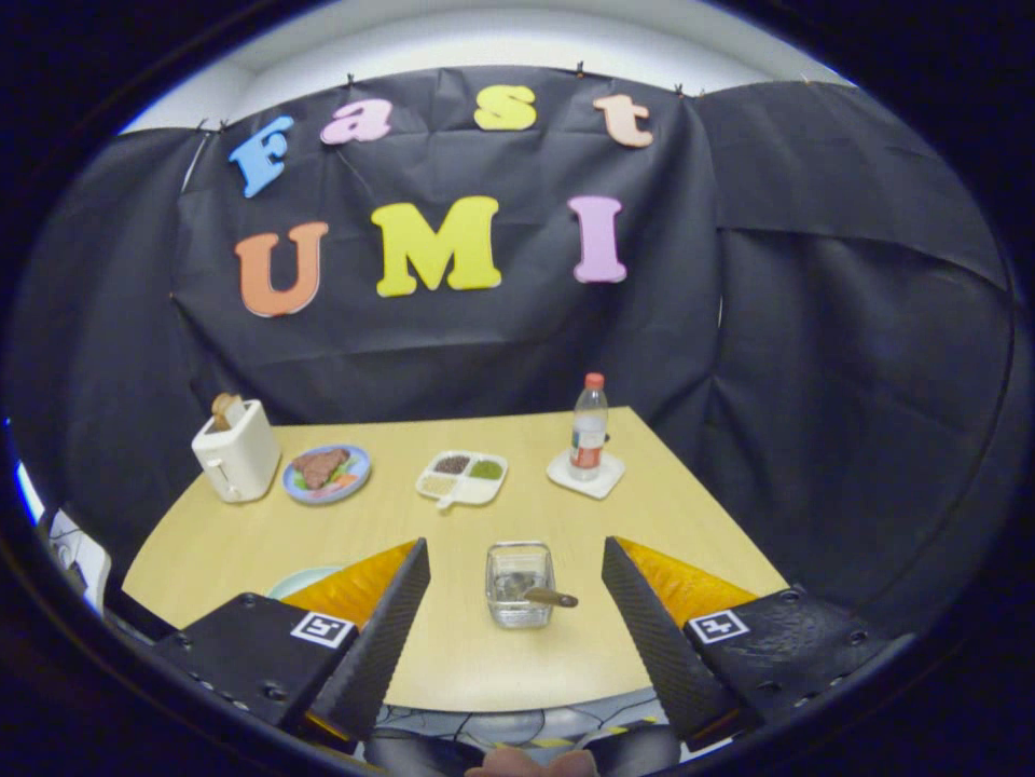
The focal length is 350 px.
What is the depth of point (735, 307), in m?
0.874
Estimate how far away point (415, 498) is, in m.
0.588
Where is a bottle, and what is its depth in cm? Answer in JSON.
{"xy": [593, 406], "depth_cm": 57.5}
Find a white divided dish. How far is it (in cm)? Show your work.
Location: (444, 487)
Endpoints: (417, 479), (504, 479)
Apparent size = 504 - 417 = 87 px
True size ~ 16.3 cm
Depth = focal length * true size / apparent size = 350 * 16.3 / 87 = 65.6 cm
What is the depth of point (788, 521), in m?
0.736
